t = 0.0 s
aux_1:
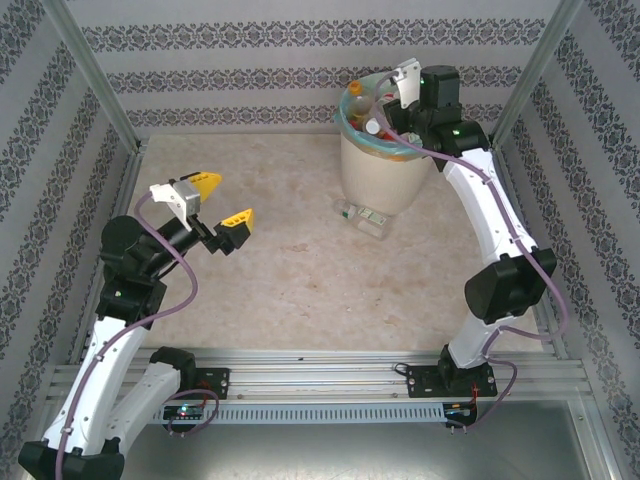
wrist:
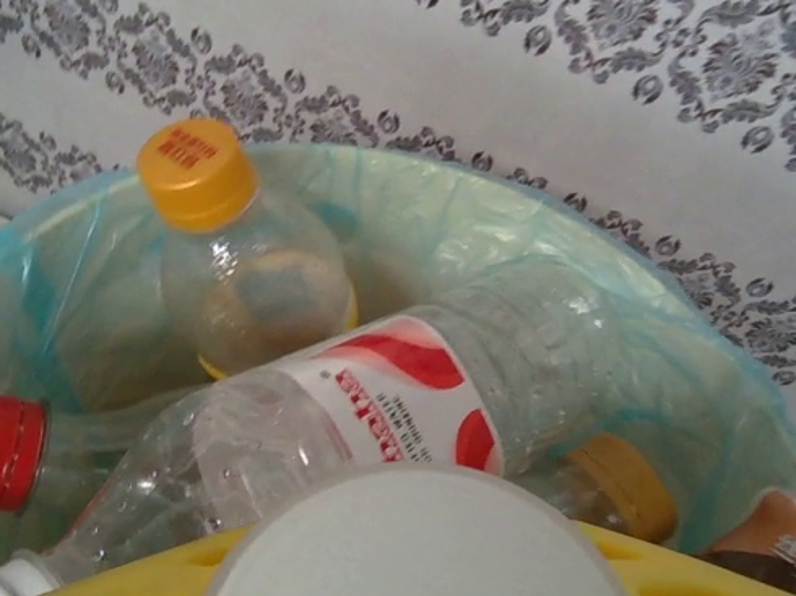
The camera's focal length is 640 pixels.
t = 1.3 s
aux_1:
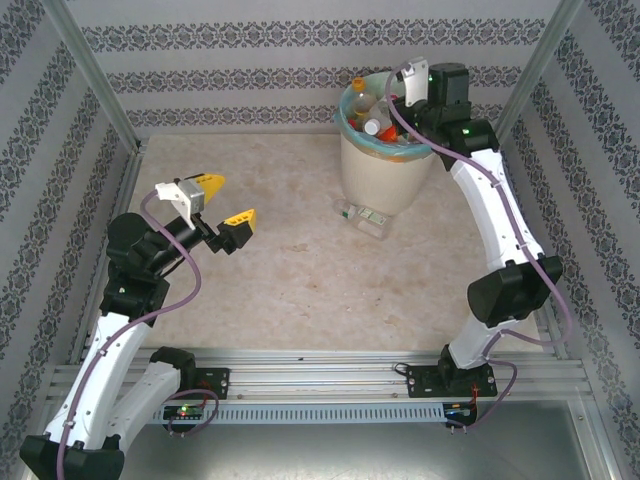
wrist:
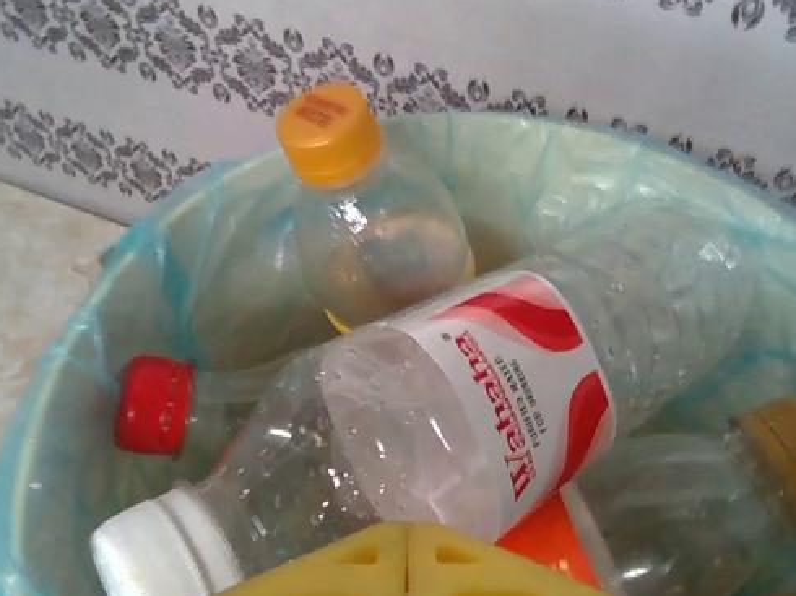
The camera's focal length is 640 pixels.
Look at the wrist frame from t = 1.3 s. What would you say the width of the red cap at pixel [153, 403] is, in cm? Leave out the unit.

1.9

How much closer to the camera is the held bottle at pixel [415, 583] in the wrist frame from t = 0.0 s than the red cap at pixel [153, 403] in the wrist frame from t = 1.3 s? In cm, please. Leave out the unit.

12.7

